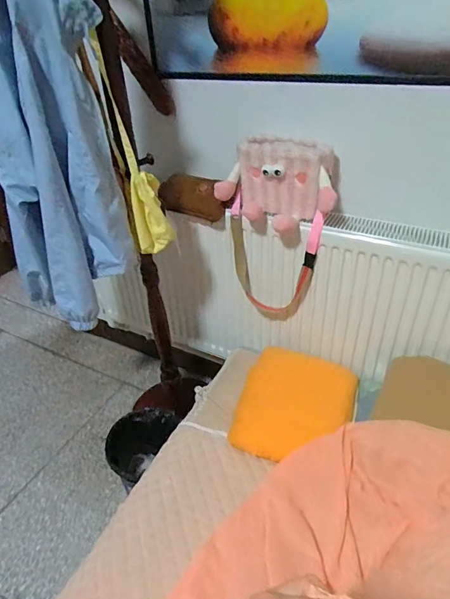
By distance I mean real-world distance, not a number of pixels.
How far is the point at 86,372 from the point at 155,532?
1.189m

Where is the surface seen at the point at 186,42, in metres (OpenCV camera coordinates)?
(-0.109, -0.717, 1.171)

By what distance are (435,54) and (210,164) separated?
2.315 ft

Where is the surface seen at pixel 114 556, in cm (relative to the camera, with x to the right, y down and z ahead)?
(-22.9, 53.3, 86.9)

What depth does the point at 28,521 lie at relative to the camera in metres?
1.351

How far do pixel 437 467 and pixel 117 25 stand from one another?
1401 mm

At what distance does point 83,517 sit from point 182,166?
1.181 metres

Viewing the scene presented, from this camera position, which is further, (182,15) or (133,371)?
(133,371)

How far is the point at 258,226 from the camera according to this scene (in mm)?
1175

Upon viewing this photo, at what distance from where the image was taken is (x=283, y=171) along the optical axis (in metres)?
1.055

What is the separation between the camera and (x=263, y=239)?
3.929ft

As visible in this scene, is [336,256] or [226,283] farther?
[226,283]

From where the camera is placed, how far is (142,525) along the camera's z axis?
3.019 feet

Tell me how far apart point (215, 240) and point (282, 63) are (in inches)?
19.89

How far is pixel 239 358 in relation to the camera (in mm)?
1348

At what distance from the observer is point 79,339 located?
85.24 inches

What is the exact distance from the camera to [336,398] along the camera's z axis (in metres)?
1.123

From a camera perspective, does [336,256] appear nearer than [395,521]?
No

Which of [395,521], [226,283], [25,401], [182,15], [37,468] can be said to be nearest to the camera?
[395,521]

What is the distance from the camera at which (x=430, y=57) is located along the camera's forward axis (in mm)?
915

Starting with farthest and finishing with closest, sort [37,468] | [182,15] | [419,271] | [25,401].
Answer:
[25,401] > [37,468] > [182,15] > [419,271]

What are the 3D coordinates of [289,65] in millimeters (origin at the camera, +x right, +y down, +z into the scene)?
(159, -580, 1040)

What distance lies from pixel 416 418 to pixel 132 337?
1.293 m
